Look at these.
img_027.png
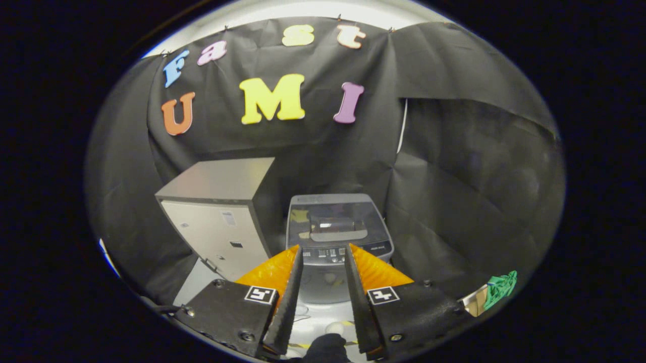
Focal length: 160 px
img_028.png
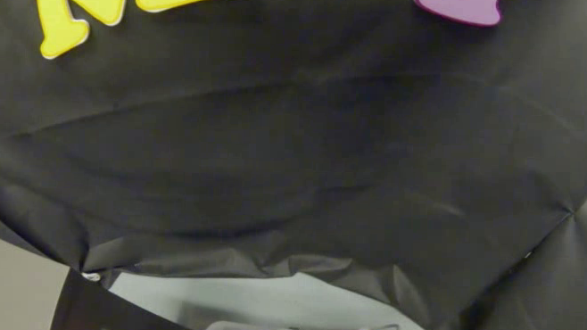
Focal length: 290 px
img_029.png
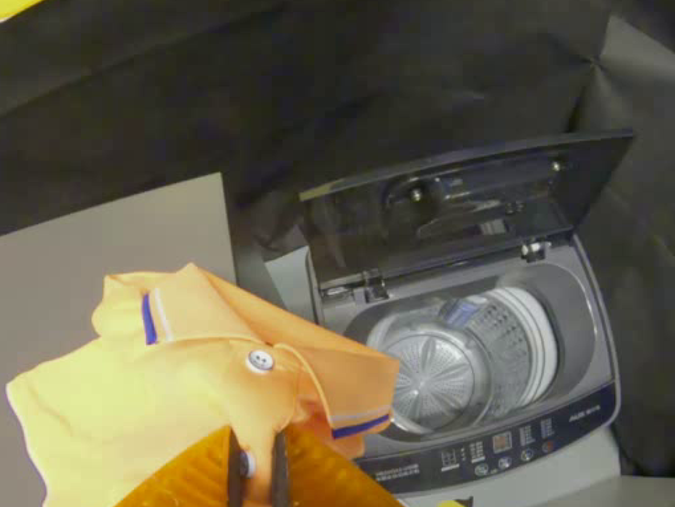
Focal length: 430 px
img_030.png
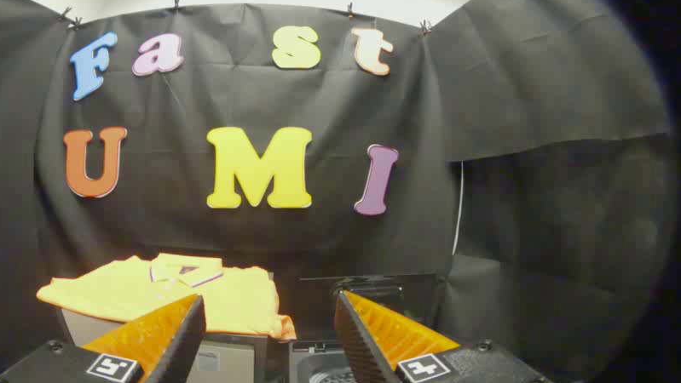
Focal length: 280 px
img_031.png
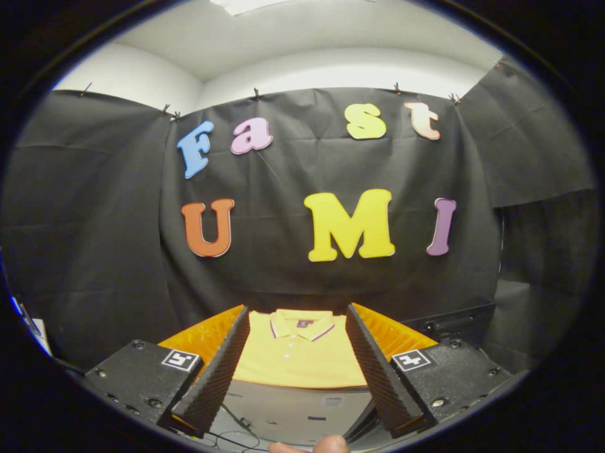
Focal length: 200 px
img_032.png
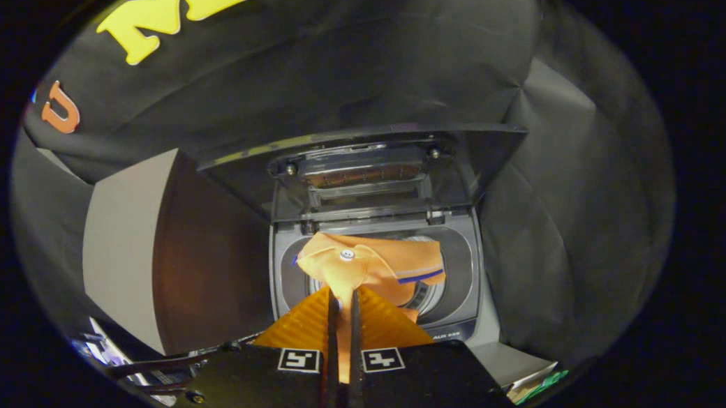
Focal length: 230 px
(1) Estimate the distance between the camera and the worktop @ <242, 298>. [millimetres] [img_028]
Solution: 691 mm
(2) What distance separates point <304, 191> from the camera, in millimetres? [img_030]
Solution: 923 mm
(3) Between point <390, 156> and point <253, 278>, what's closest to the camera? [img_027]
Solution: point <253, 278>
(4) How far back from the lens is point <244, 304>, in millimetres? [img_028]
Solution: 676 mm
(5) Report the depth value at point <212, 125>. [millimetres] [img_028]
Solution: 436 mm
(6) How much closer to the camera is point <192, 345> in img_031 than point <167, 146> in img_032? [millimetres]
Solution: 469 mm
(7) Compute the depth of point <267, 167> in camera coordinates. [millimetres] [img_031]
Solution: 869 mm
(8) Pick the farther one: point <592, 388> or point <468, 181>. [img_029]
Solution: point <592, 388>
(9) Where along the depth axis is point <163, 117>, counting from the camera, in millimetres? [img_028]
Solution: 426 mm
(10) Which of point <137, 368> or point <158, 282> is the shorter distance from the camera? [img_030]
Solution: point <137, 368>
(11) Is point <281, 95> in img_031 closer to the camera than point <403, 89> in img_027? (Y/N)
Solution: N
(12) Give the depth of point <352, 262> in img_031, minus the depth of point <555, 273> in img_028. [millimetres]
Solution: 461 mm
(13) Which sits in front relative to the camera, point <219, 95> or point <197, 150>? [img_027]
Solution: point <219, 95>
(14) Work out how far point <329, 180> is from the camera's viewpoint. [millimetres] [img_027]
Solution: 898 mm
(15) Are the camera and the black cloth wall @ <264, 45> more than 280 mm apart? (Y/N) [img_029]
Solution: Y
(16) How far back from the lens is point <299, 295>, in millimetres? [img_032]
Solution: 388 mm
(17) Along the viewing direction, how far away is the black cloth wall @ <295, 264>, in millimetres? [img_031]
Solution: 852 mm
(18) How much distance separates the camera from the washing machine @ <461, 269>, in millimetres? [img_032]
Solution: 355 mm
